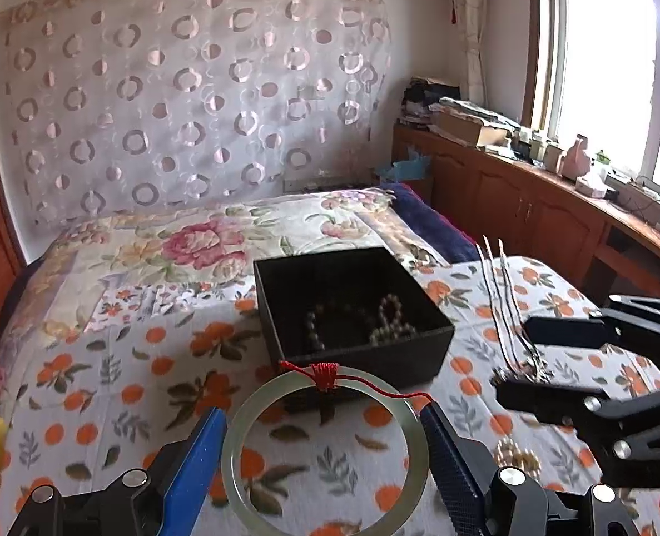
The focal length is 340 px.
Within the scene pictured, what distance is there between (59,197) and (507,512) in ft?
7.303

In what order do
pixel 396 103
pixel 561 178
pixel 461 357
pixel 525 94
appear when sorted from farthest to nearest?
pixel 396 103, pixel 525 94, pixel 561 178, pixel 461 357

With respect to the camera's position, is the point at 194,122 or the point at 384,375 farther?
the point at 194,122

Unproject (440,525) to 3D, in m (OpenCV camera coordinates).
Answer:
(0.069, 0.152, 0.156)

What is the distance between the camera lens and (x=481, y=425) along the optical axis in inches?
8.72

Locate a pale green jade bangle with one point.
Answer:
[263,527]

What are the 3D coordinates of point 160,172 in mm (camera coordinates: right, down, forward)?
(-952, -581, 1744)

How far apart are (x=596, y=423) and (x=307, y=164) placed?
2.109m

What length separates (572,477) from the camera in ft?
0.567

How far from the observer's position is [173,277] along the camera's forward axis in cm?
86.5

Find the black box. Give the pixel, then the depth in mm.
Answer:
[413,355], 231 mm

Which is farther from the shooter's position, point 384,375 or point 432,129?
point 432,129

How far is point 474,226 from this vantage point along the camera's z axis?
1685 millimetres

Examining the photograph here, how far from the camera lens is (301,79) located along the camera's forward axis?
1.790 meters

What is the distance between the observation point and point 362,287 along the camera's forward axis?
1.092ft

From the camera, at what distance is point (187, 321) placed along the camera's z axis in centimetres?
30.9

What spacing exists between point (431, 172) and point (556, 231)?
86.7 cm

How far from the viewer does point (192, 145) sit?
69.08 inches

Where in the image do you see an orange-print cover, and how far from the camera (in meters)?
[113,388], 0.231 meters

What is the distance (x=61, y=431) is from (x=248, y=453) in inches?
6.35
